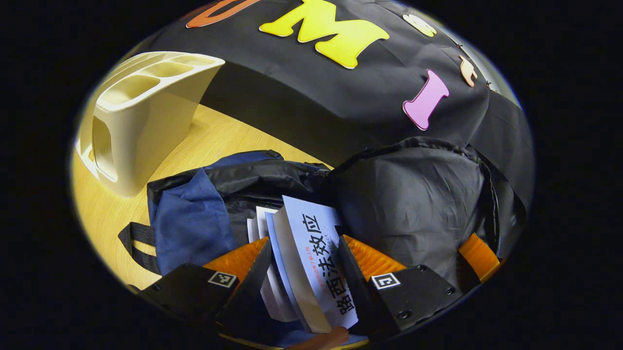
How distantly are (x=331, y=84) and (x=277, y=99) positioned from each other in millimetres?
169

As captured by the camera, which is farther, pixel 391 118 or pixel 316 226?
pixel 391 118

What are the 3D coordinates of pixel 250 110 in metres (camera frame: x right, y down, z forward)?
(-0.182, -0.229, 0.401)

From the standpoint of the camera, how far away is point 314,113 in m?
0.425

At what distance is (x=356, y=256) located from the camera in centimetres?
10.0

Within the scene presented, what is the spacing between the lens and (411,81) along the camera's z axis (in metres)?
0.344

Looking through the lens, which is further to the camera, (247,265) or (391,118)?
(391,118)

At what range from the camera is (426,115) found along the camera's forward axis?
0.390 m

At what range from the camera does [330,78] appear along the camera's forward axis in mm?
364

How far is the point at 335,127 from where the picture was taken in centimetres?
46.1

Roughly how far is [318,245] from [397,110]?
0.511m

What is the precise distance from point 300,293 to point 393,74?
0.624 m

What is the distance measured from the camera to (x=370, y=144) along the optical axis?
49.6cm

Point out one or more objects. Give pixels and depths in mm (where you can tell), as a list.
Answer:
- cream bookshelf (145, 121)
- schoolbag (189, 218)
- black strap (138, 243)
- wooden table (219, 136): 300 mm

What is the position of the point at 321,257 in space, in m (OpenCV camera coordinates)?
(0.010, 0.081, 0.119)

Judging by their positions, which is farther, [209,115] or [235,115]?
[235,115]

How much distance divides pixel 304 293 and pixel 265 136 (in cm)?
45.7

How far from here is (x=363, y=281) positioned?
0.068 meters
